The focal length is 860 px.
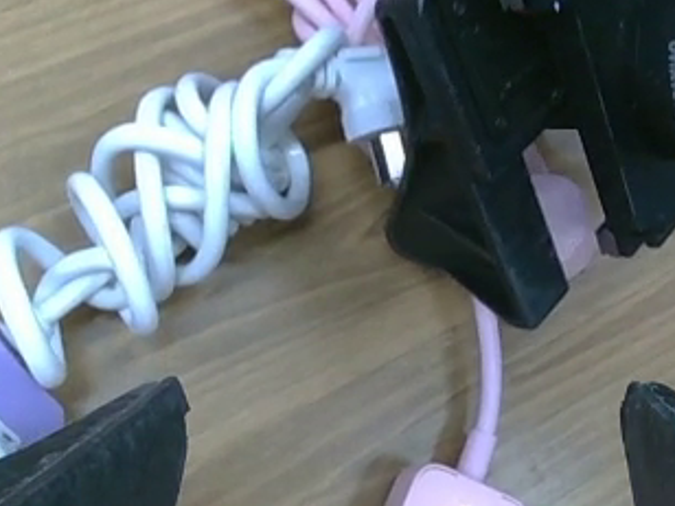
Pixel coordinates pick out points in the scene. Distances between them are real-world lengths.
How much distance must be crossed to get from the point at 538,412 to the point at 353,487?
0.249 ft

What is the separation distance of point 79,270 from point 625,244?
0.158m

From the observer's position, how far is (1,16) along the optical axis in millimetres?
311

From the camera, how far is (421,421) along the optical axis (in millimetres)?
308

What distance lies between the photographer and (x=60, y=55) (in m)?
0.312

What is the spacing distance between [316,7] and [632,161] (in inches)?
5.34

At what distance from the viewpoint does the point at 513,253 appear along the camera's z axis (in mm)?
226

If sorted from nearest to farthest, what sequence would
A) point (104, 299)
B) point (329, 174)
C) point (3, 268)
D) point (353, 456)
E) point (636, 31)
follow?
point (636, 31), point (3, 268), point (104, 299), point (353, 456), point (329, 174)

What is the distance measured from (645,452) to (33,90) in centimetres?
24.7

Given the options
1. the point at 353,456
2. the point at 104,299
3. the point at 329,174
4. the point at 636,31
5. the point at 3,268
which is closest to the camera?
the point at 636,31

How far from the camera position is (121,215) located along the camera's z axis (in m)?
0.270

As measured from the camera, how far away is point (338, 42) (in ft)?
0.878

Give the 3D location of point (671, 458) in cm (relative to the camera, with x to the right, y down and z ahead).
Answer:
(4.8, 3.0, 11.8)

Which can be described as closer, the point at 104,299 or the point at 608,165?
the point at 608,165

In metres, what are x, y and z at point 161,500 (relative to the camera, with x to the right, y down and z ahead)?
(-0.028, 0.041, 0.142)

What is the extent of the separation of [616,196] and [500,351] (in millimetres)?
100

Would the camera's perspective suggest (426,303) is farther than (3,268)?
Yes

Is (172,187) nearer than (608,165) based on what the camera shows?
No

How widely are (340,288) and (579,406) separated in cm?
10.3

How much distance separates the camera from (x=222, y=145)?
0.843 ft

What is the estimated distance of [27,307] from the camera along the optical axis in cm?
24.9

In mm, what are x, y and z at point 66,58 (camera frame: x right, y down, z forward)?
(-92, -67, 312)

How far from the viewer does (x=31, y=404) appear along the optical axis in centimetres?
25.2
